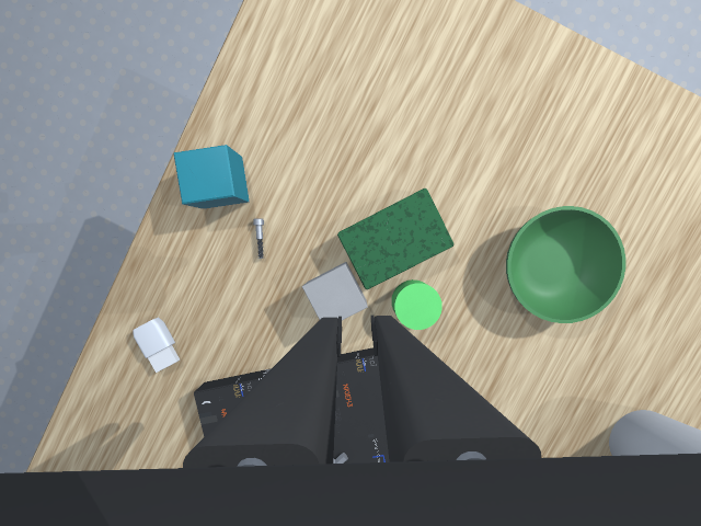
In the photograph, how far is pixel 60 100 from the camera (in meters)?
1.107

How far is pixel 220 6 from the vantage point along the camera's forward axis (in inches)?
42.75

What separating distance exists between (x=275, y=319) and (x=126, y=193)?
3.463 ft

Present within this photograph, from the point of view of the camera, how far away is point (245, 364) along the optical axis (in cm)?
33.6

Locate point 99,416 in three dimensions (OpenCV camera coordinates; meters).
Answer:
(-0.244, 0.150, 0.341)

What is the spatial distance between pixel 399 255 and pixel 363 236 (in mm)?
35

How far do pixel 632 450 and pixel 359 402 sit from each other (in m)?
0.240

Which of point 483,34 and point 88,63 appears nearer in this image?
point 483,34

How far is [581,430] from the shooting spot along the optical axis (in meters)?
0.336

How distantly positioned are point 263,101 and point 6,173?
130.6 cm

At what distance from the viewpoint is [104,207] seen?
3.691ft

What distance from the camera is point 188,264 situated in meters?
0.331

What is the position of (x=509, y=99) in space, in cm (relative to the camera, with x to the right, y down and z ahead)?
(14.5, -14.9, 32.0)

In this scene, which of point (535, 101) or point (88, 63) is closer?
point (535, 101)

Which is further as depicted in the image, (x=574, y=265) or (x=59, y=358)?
(x=59, y=358)

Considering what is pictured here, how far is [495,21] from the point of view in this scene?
0.316 m

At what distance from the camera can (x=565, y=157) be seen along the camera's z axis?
322 mm

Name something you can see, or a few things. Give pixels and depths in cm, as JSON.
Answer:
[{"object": "cube", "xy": [335, 293], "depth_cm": 29.0}, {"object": "bolt", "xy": [260, 236], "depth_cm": 32.2}, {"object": "cylinder", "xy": [416, 305], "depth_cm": 30.3}, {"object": "plug", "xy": [156, 344], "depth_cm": 32.2}, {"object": "bowl", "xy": [565, 264], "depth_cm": 32.4}, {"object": "block", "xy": [211, 176], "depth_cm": 28.4}]
